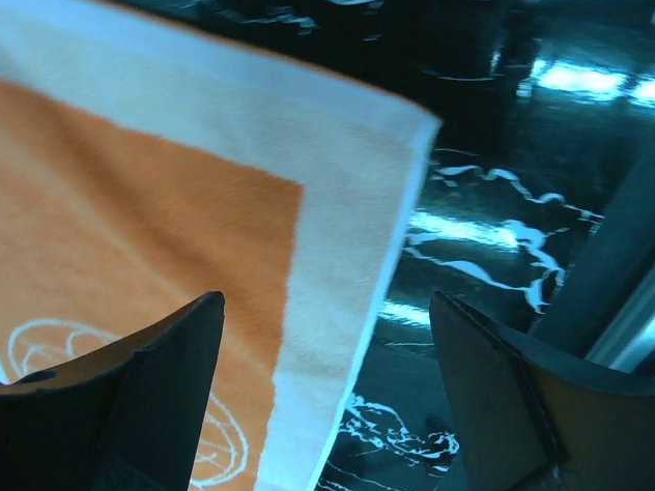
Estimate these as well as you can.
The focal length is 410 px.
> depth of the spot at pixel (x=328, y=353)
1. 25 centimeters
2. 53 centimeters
1
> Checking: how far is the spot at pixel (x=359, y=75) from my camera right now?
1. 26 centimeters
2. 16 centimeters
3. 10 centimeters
2
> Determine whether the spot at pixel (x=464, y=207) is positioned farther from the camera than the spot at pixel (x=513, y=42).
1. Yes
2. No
1
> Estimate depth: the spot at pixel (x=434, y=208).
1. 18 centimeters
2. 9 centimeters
1
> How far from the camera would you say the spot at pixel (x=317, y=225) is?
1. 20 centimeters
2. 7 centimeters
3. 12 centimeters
1
